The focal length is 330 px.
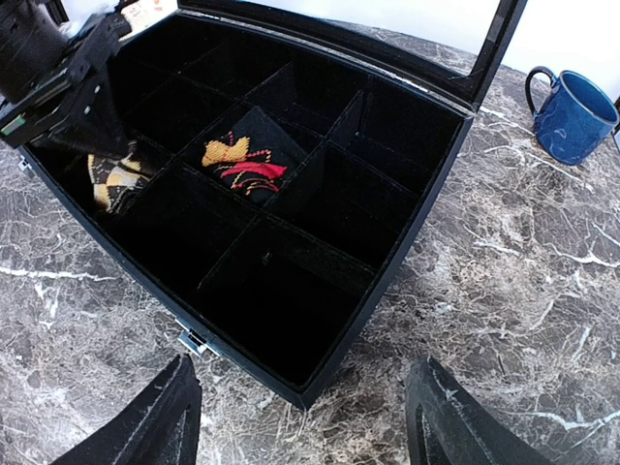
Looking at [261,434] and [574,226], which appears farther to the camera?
[574,226]

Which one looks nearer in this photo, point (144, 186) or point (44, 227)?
point (144, 186)

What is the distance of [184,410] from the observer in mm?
80

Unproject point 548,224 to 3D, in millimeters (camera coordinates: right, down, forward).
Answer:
(252, -7, 273)

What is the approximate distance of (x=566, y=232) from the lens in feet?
0.88

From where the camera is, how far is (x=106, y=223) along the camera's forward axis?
20.4cm

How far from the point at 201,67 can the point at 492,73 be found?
27.5 centimetres

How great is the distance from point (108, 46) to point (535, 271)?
382 millimetres

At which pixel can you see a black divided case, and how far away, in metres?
[325,374], 0.148 metres

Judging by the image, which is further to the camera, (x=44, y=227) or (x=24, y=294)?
(x=44, y=227)

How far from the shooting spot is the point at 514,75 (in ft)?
1.31

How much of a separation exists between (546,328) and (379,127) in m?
0.24

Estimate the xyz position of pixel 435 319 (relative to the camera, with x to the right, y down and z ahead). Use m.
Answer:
(0.102, 0.067, 0.232)

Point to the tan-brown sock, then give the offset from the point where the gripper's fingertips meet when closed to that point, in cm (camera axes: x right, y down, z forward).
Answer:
(116, 179), offset (-14.1, -9.1, 13.1)

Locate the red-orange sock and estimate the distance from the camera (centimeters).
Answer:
[242, 164], 24.2 centimeters

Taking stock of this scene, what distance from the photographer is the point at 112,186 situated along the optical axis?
8.64 inches

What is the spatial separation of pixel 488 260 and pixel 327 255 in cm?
15.4

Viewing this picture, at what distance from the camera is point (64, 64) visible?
5.46 inches

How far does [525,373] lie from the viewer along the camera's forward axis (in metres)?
0.21

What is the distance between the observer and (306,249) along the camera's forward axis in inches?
8.42
